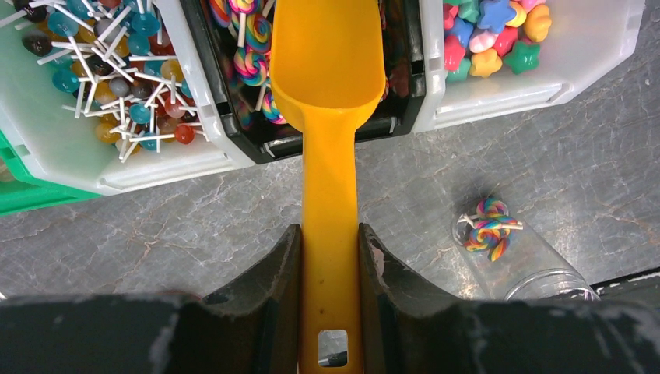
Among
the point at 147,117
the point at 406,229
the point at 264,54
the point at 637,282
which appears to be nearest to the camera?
the point at 264,54

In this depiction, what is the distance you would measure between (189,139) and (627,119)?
0.370 meters

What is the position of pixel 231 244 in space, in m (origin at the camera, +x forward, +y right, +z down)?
(0.327, -0.101, 0.055)

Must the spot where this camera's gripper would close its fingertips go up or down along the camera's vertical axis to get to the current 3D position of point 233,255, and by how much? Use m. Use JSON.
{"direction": "down", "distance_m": 0.049}

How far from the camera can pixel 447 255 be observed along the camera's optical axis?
1.148ft

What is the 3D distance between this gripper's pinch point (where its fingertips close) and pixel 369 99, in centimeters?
6.3

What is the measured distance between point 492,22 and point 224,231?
277mm

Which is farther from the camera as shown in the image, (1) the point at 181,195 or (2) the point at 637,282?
(2) the point at 637,282

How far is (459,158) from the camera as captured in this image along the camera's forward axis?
30.1 centimetres

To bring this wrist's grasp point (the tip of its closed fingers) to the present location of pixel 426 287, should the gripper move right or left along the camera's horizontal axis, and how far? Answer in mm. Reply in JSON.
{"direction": "right", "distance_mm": 24}

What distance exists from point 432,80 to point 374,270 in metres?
0.136

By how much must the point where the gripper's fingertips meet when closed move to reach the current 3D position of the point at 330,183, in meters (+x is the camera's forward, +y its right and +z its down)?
(-0.014, 0.000, -0.020)

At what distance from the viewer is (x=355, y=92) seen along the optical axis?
15.9 cm

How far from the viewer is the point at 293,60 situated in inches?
6.53

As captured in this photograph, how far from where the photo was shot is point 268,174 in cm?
29.6

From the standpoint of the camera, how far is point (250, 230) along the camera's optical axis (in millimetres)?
321

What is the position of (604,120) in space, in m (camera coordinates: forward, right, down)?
(0.293, 0.237, -0.059)

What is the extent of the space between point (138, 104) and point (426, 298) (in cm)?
24.3

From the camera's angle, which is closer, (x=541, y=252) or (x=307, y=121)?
(x=307, y=121)

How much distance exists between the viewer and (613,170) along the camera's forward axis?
12.47 inches

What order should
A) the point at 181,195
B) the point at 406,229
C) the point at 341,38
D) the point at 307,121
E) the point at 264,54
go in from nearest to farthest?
1. the point at 307,121
2. the point at 341,38
3. the point at 264,54
4. the point at 181,195
5. the point at 406,229

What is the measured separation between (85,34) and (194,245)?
0.632 ft

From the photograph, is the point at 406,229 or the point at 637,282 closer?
the point at 406,229

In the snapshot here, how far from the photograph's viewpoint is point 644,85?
28.1 centimetres

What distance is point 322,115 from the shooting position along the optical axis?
5.88 inches

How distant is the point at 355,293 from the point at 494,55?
212 millimetres

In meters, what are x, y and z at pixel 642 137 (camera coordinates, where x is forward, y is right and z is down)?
(0.303, 0.279, -0.046)
